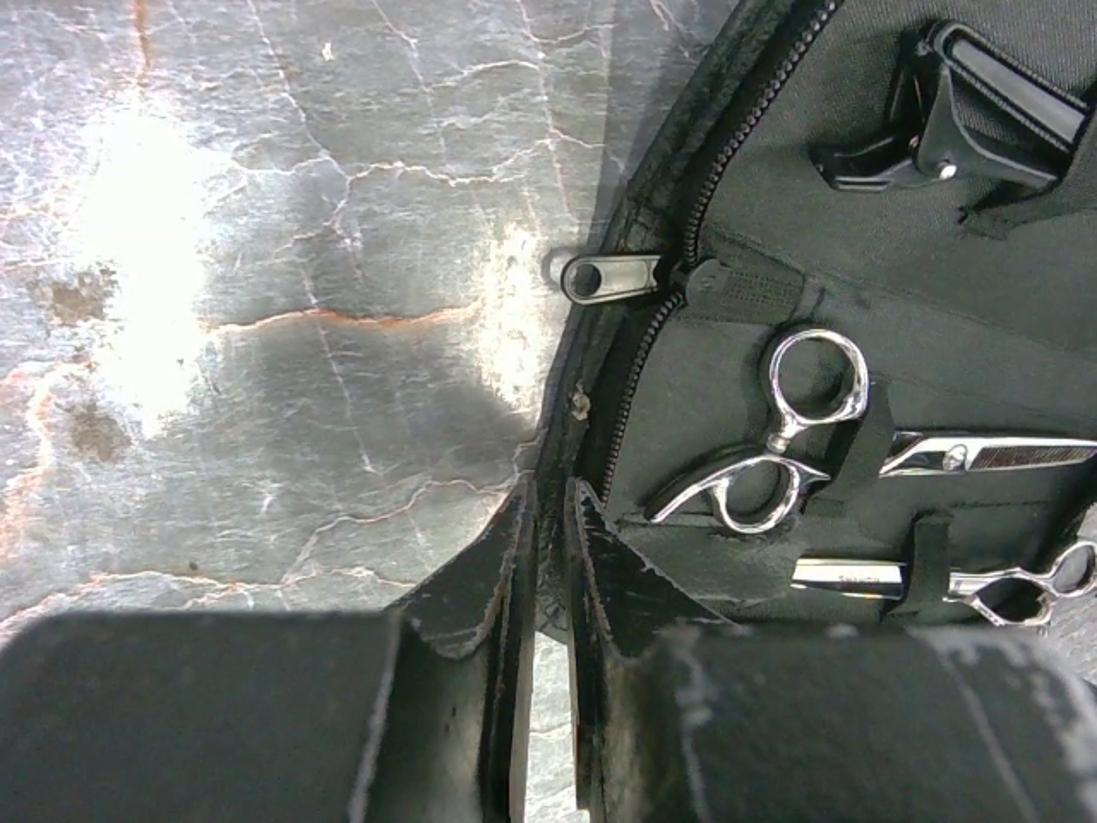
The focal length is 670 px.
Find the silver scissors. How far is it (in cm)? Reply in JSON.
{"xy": [938, 453], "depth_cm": 18.9}
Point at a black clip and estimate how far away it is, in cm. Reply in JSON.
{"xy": [928, 146], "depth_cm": 13.7}
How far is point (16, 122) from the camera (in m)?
0.104
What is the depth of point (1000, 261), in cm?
17.2
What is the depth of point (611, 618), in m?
0.079
